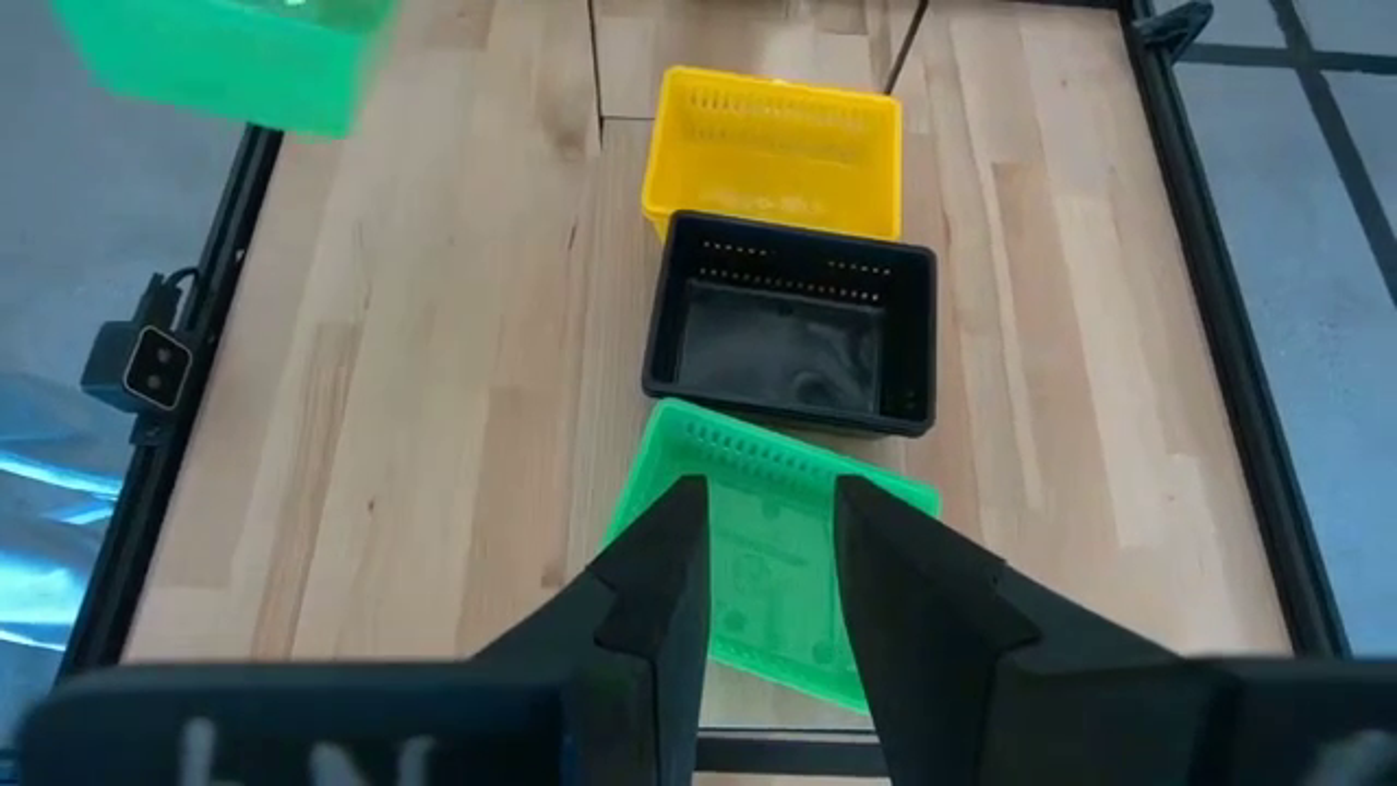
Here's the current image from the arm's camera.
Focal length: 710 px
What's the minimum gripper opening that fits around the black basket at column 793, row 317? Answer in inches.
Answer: Somewhere near 4.3 inches.
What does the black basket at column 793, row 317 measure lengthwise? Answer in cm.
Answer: close to 15.6 centimetres
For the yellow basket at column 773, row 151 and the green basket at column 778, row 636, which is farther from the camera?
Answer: The yellow basket.
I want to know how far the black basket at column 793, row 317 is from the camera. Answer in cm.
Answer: Around 45.1 centimetres.
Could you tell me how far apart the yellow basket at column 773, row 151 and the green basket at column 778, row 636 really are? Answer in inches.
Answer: 12.5 inches or so.
